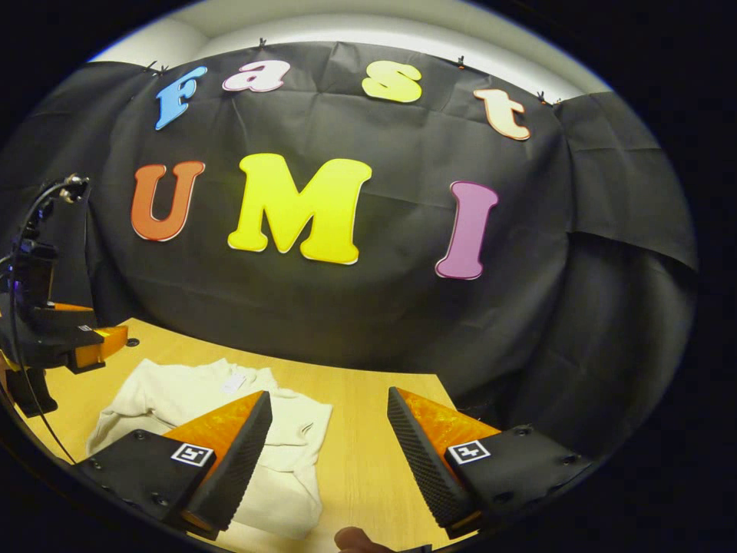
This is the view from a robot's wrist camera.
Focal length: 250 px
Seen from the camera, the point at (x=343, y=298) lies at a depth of 0.676 meters.
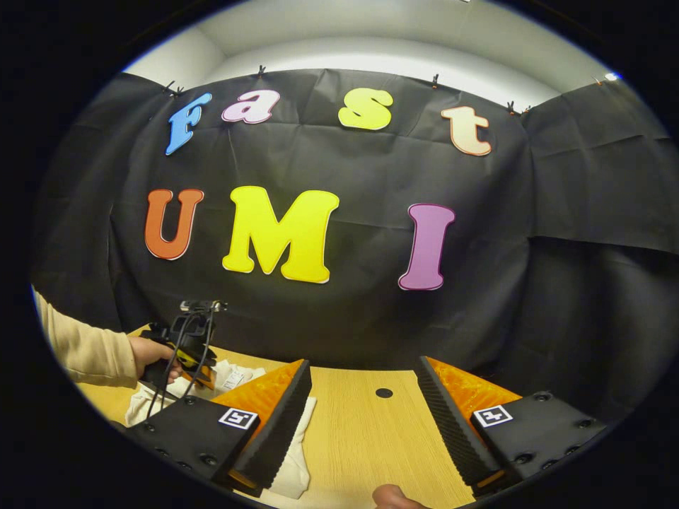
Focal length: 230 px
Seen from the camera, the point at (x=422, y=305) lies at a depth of 0.707 meters.
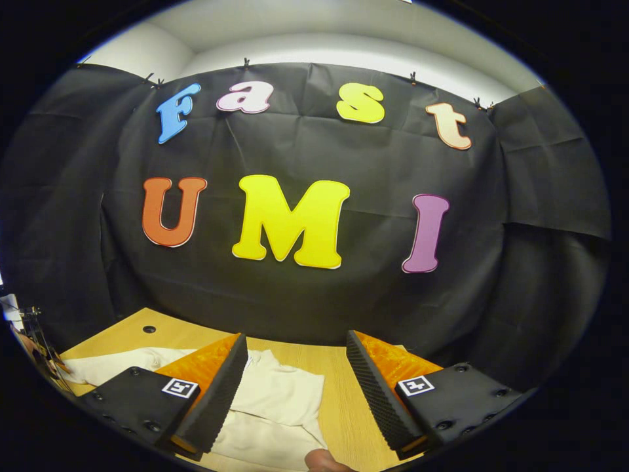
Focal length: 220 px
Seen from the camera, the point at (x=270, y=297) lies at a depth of 0.694 meters.
